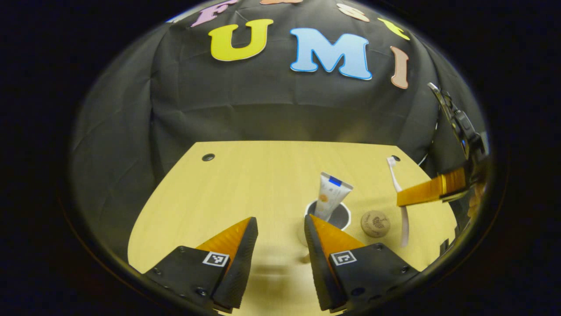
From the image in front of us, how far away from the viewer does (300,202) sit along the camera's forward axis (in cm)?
39.1

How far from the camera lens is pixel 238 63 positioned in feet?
1.782

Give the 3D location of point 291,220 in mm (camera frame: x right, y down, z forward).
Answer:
(30, 185, 340)

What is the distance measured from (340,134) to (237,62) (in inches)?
28.87

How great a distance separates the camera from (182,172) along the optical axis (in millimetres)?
488

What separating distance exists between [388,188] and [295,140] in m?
0.568

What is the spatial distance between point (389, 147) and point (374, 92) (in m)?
0.408

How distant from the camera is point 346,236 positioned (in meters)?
0.094

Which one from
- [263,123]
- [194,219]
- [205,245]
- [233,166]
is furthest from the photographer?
[263,123]

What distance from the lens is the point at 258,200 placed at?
1.305 ft

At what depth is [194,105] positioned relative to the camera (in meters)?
0.654

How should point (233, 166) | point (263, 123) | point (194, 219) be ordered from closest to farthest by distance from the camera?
point (194, 219)
point (233, 166)
point (263, 123)

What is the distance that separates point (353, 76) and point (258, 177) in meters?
0.740

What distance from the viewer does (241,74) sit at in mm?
584

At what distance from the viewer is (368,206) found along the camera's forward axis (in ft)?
1.151

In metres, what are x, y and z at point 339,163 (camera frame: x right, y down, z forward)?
(0.254, 0.023, 0.562)

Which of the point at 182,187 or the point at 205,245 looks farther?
the point at 182,187

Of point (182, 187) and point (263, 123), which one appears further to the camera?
point (263, 123)

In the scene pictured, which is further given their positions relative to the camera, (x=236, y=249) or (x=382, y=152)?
(x=382, y=152)

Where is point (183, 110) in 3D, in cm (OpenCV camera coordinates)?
(-59.9, -33.9, 65.6)

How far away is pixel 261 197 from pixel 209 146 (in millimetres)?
476

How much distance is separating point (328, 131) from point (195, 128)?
0.806 meters

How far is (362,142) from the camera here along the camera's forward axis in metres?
0.757
